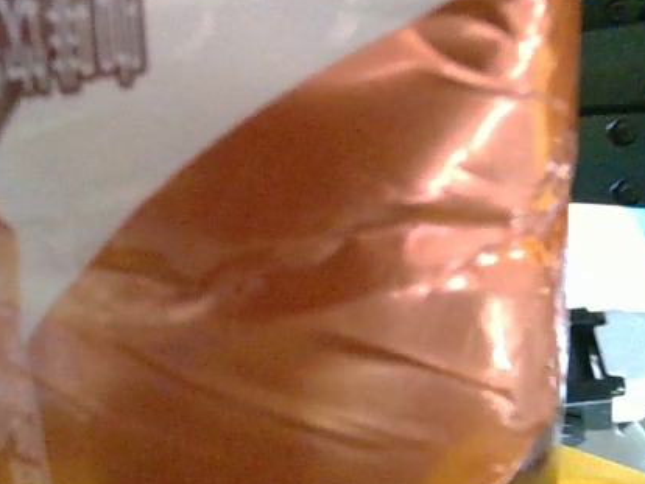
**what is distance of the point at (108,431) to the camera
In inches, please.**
2 inches.

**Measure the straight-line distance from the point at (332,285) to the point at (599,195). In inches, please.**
5 inches.

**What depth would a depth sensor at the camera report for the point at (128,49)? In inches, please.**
2 inches.

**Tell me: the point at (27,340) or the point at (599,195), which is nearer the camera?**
The point at (27,340).

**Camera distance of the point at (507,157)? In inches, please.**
2 inches.

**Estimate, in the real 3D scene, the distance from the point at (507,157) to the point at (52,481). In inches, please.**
2 inches.

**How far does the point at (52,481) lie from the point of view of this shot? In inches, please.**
2 inches.

